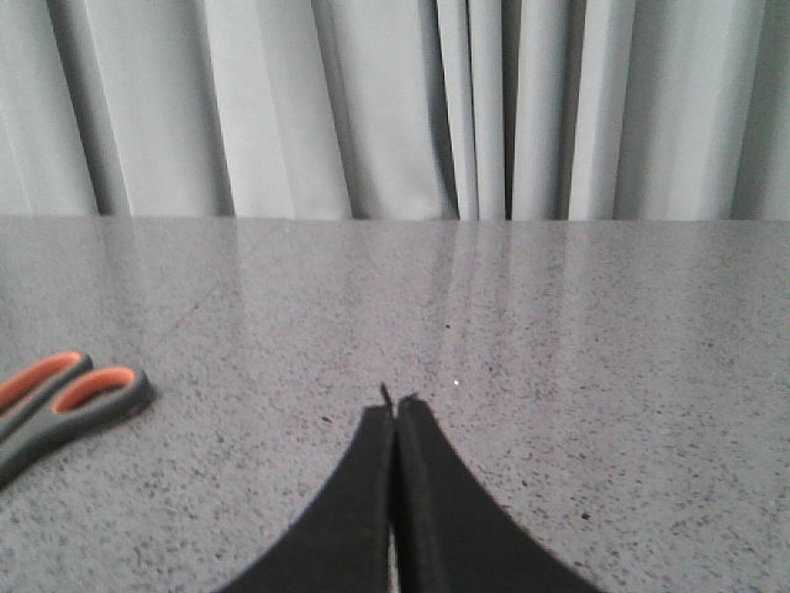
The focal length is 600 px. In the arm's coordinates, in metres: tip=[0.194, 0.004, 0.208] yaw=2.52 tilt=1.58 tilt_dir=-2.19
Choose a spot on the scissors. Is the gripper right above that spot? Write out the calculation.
Scissors: pixel (58, 398)
Where the gripper would land: below the picture
Offset right in the picture ≈ -0.175 m
Offset up in the picture ≈ 0.169 m
Picture right, in the arm's axes = (cos(yaw), sin(yaw)) = (cos(2.52), sin(2.52)) = (-0.813, 0.582)
Picture up, in the arm's axes = (-sin(yaw), cos(yaw)) = (-0.582, -0.813)
Move = offset right × picture right + offset up × picture up = -0.175 × (-0.813, 0.582) + 0.169 × (-0.582, -0.813) = (0.044, -0.239) m
Target = tip + move = (0.194, 0.004) + (0.044, -0.239) = (0.238, -0.235) m
Length of the move = √(0.044² + (-0.239)²) = 0.243 m
Lined up (within 0.02 m)? 0.243 ≥ 0.02, so no
